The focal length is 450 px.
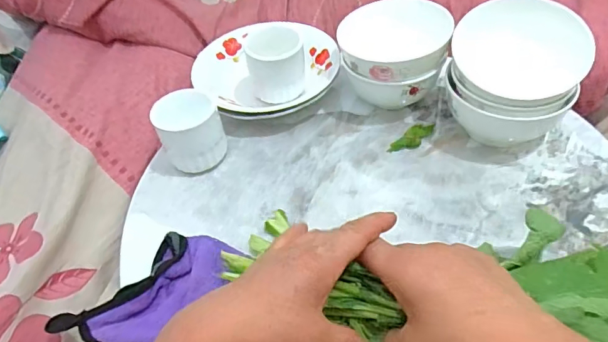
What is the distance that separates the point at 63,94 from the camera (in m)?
0.55

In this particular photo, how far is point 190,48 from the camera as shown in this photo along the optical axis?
0.59 metres

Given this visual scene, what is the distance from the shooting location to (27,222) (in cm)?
44.6

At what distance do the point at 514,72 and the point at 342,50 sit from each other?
17.3 cm

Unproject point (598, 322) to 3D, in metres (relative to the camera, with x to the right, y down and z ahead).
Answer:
(0.168, 0.086, 0.257)

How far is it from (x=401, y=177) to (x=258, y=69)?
192 millimetres

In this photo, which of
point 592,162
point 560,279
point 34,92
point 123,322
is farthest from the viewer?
point 34,92

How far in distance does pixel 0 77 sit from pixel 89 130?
9.67 inches

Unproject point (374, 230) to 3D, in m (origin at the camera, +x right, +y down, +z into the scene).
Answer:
(0.048, 0.040, 0.304)

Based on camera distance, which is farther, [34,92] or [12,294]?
[34,92]

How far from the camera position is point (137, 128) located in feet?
1.72

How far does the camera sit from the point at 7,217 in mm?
453

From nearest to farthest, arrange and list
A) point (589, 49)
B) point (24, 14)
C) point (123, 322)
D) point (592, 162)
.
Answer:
1. point (123, 322)
2. point (589, 49)
3. point (592, 162)
4. point (24, 14)

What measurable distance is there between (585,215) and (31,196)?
537mm

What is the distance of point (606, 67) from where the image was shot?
469 mm

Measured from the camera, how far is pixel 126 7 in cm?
60.8

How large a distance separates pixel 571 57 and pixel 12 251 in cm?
55.2

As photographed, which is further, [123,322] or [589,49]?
[589,49]

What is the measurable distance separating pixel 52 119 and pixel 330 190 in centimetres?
33.0

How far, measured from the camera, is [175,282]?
0.38 m

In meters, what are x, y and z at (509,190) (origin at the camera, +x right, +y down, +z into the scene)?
(0.196, 0.019, 0.430)

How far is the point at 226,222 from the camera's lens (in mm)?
436
